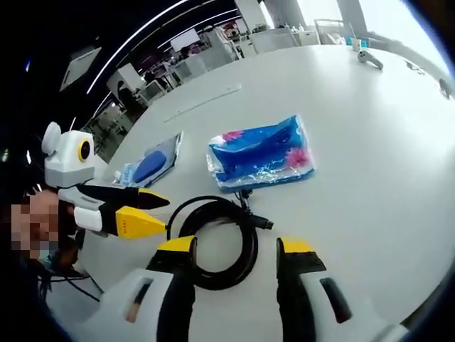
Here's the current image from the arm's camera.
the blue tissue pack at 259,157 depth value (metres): 0.201
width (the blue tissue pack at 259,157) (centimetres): 13.9
